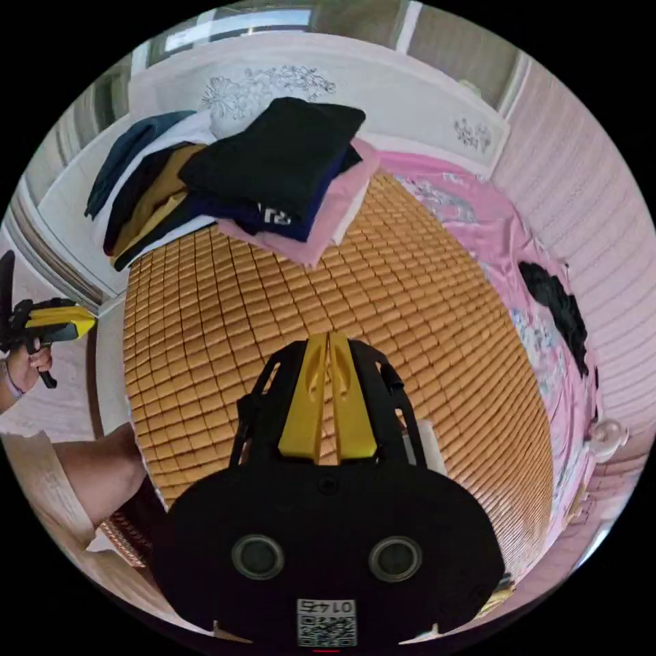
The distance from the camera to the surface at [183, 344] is 26.9 cm.
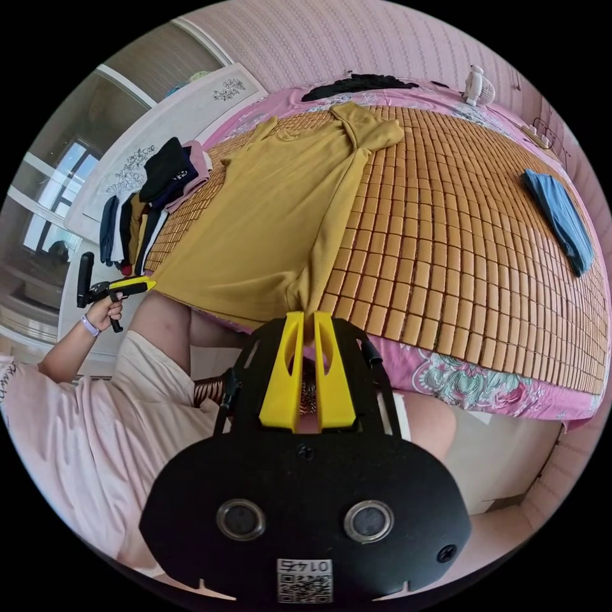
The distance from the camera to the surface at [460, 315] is 19.8 cm.
